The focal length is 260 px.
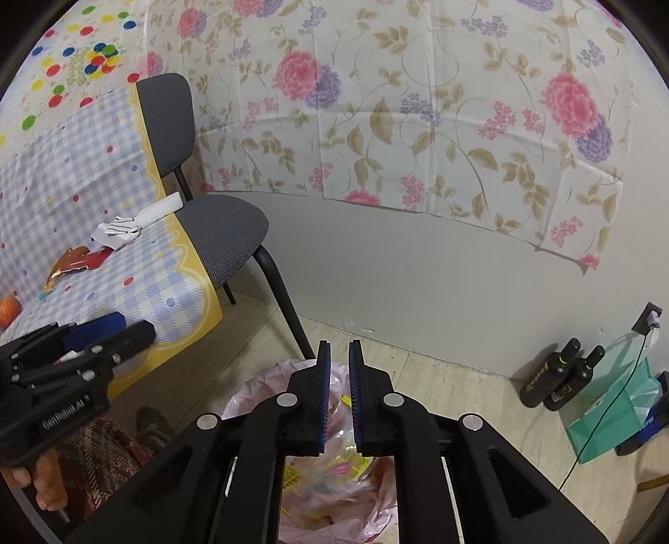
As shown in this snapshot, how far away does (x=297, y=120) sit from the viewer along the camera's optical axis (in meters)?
0.438

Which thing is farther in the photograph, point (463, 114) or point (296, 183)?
point (296, 183)

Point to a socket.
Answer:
(648, 317)

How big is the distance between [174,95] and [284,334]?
0.741 meters

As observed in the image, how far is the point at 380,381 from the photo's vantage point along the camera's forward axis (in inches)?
3.54

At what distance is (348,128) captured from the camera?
1.346 feet

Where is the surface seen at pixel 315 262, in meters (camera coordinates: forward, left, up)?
(0.657, 0.055, 0.060)

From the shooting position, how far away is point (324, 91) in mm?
377

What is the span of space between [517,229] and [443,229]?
146 mm

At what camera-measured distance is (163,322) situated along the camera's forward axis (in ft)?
0.732

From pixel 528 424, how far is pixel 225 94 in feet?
3.730

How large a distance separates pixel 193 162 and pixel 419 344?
856 millimetres

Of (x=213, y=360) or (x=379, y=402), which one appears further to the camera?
(x=213, y=360)

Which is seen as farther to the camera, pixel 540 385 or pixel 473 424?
pixel 540 385

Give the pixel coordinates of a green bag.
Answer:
(619, 404)

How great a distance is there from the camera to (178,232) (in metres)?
0.320

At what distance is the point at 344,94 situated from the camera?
36.8cm

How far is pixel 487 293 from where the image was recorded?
47.7cm

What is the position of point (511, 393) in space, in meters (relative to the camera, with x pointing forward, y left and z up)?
(0.547, -0.481, -0.299)
